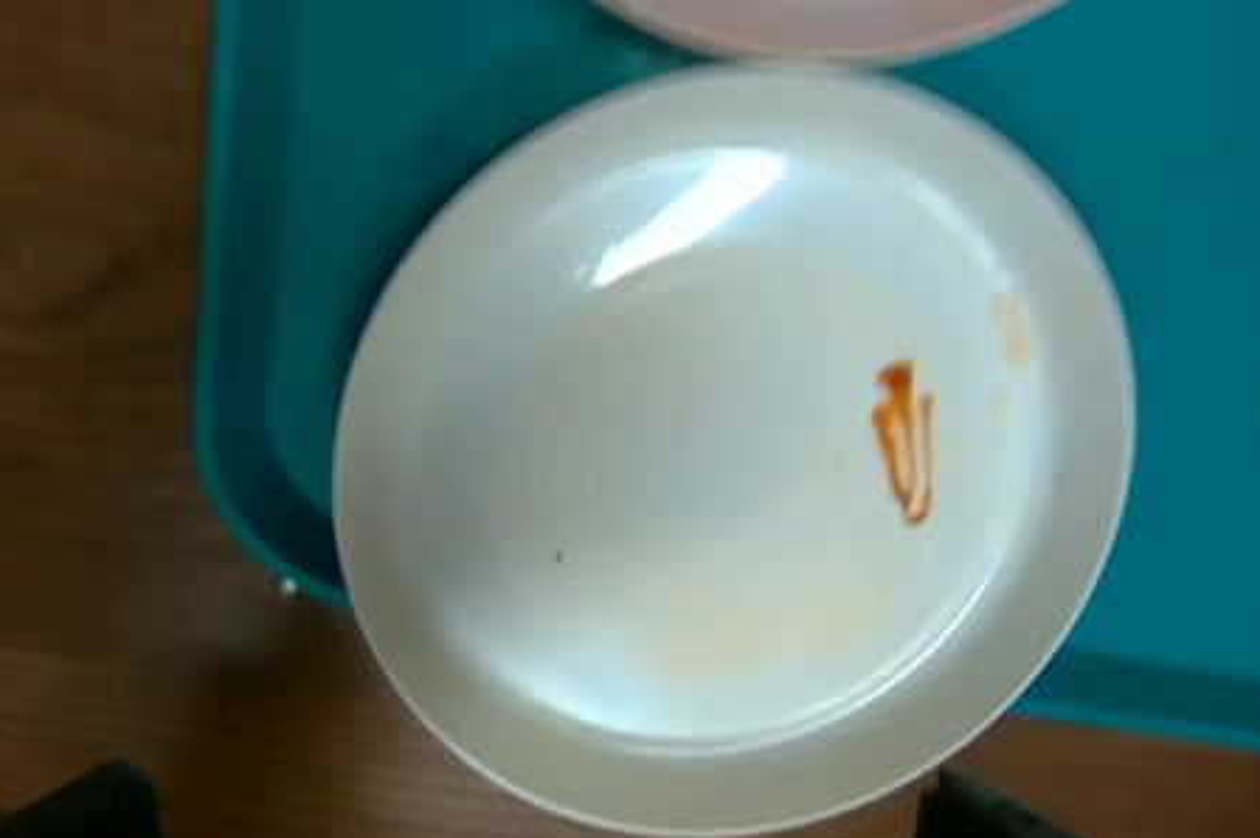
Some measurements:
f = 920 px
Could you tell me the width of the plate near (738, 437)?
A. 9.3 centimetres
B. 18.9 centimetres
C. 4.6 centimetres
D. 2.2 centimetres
B
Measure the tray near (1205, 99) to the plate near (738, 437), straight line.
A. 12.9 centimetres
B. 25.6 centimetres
A
